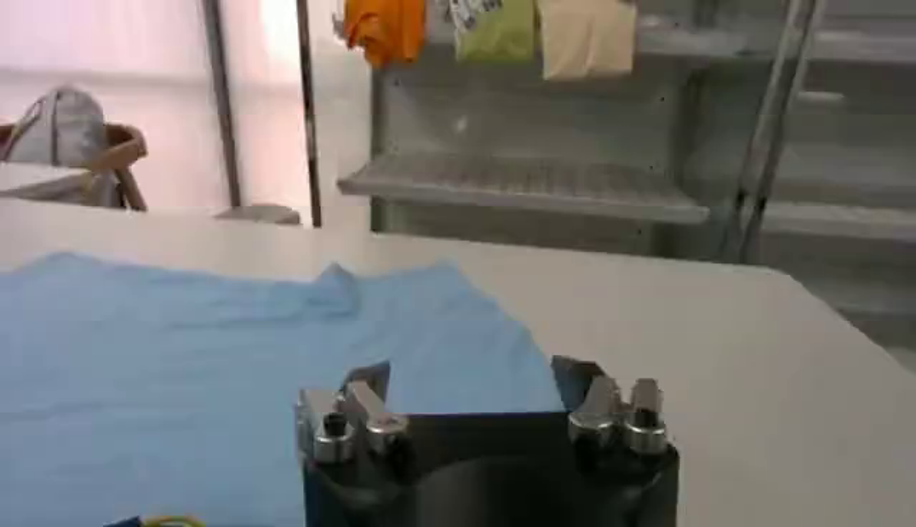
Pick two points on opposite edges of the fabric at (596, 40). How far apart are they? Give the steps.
Actual span ≈ 19.0 cm
Edge pixels: (543, 40), (634, 40)
Apparent span = 634 - 543 = 91 px
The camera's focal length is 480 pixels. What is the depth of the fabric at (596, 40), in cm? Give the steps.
Depth = focal length * actual span / apparent span = 480 * 19.0 / 91 = 100.2 cm
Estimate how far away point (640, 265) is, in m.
0.591
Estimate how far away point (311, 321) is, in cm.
43.2
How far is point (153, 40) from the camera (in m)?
1.764
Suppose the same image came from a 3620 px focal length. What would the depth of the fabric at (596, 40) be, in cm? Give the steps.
Depth = focal length * actual span / apparent span = 3620 * 19.0 / 91 = 755.8 cm
